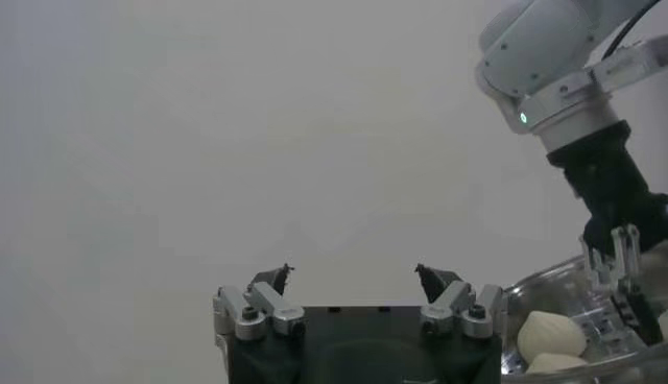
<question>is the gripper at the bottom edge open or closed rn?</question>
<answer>Open, fingers apart</answer>
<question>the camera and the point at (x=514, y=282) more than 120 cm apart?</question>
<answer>No</answer>
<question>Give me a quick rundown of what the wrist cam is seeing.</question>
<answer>A two-fingered gripper sits at the bottom of the frame against a plain, pale background. On the right, a second, light-coloured robot arm with a dark lower section reaches down to a shiny metal container. Pale, rounded bun-like items are sitting in the container.</answer>
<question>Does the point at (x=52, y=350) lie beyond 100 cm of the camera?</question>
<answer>No</answer>
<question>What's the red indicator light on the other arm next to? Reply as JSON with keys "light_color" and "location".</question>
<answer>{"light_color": "green, not red", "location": "on the arm's pale housing, just above the dark lower section"}</answer>
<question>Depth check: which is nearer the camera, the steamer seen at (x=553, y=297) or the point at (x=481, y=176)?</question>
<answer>The steamer seen at (x=553, y=297)</answer>
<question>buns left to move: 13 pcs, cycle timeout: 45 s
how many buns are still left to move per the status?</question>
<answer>13 pcs</answer>
